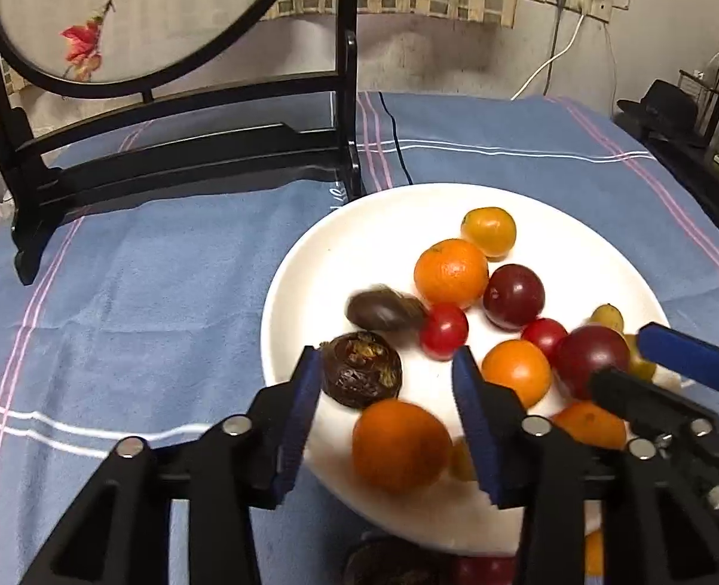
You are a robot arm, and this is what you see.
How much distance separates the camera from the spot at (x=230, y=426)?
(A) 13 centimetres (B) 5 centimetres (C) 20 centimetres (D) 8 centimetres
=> D
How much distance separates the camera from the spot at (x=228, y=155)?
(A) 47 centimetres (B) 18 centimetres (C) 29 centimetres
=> C
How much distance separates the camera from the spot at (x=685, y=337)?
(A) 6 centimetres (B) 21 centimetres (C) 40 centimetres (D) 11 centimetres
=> D
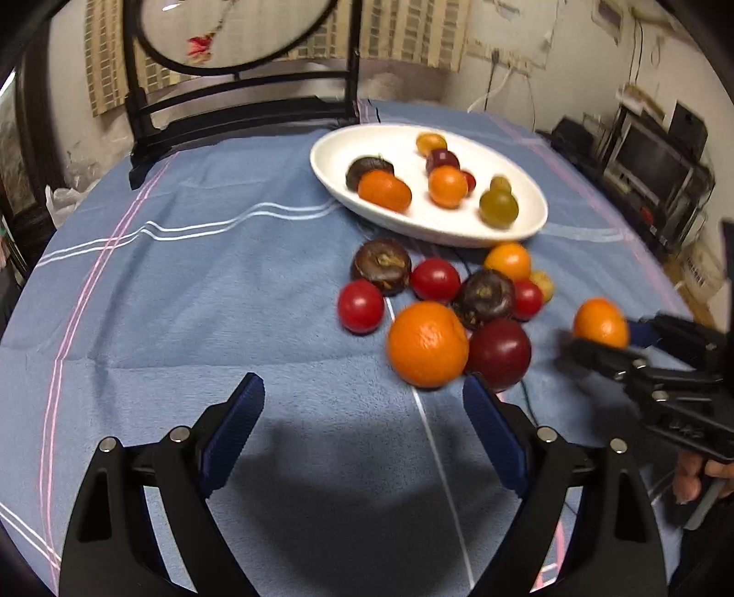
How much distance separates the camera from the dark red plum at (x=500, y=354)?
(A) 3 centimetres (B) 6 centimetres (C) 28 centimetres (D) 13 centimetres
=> D
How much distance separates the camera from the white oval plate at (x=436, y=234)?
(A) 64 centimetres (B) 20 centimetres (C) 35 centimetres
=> B
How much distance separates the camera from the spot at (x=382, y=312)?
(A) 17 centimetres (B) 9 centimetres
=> A
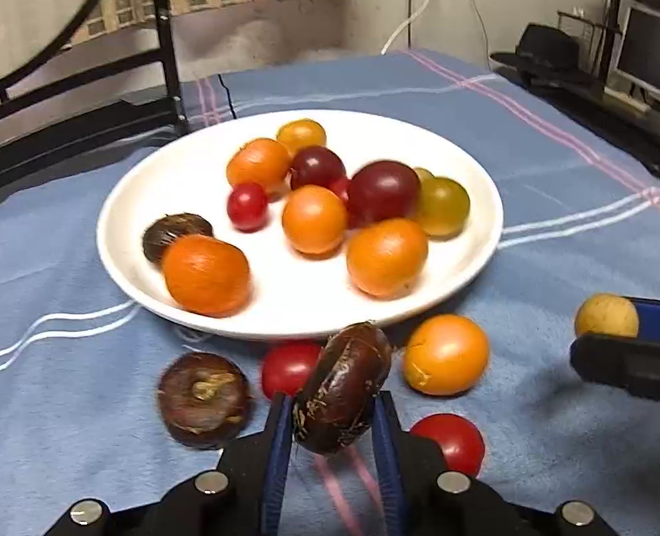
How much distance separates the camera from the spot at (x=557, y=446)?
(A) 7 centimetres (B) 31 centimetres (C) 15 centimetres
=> C
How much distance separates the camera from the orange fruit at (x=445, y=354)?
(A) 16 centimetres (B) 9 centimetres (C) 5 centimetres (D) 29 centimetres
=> A
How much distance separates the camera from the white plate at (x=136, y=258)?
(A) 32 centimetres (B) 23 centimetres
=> B
